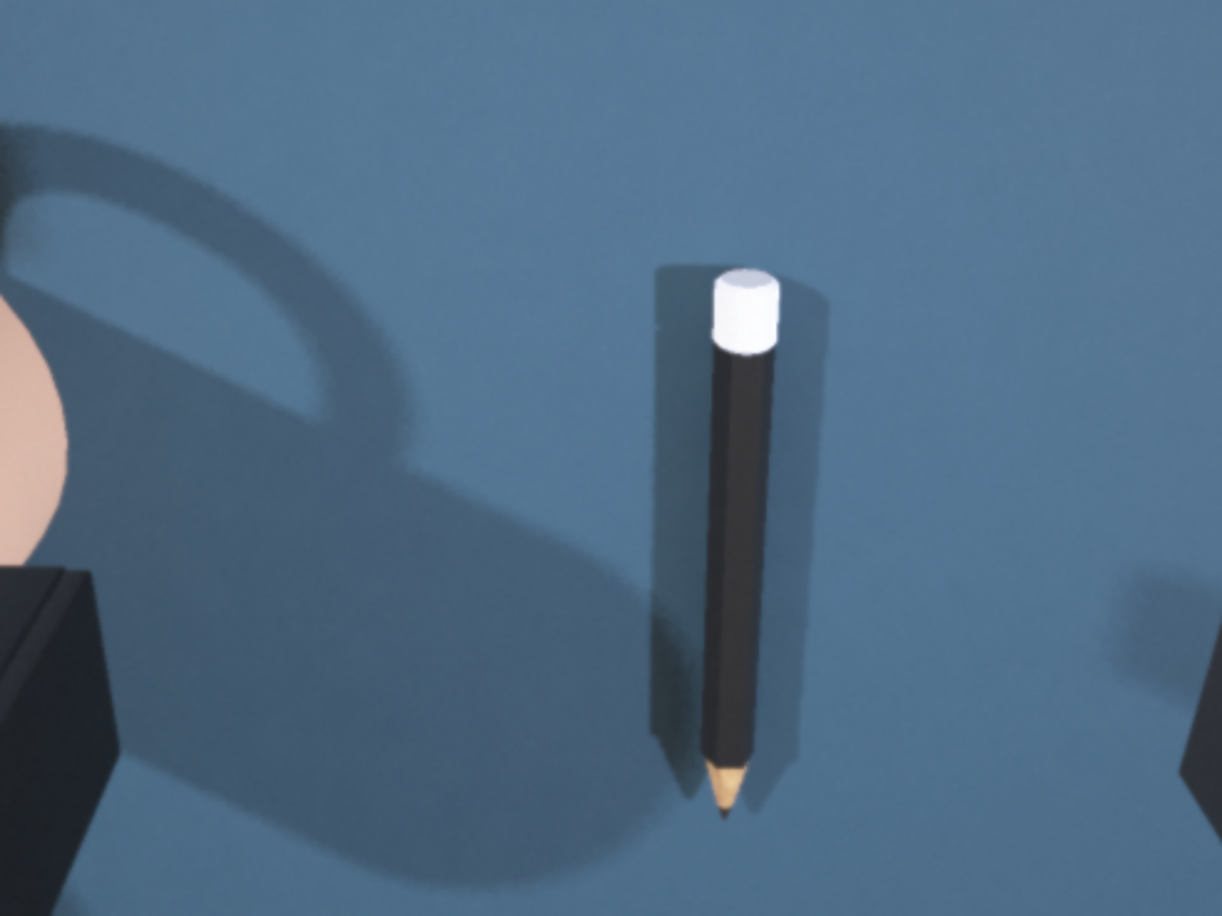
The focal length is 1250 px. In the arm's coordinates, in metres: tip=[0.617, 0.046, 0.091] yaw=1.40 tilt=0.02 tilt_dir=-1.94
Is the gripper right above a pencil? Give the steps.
Pencil: at (737, 521)
Spot straight below the gripper: (609, 224)
Error right in the image ≈ 0.024 m
Error up in the image ≈ -0.052 m
Image right, in the arm's axes = (cos(yaw), sin(yaw)) = (cos(1.40), sin(1.40)) = (0.170, 0.985)
Image up, in the arm's axes = (-sin(yaw), cos(yaw)) = (-0.985, 0.170)
Move = error right · image right + error up · image up = 0.024 · (0.170, 0.985) + (-0.052) · (-0.985, 0.170) = (0.055, 0.015) m
Target = tip + move = (0.617, 0.046) + (0.055, 0.015) = (0.672, 0.061) m
Distance to move = √(0.055² + 0.015²) = 0.057 m
Lined up (within 0.02 m)? 0.057 ≥ 0.02, so no
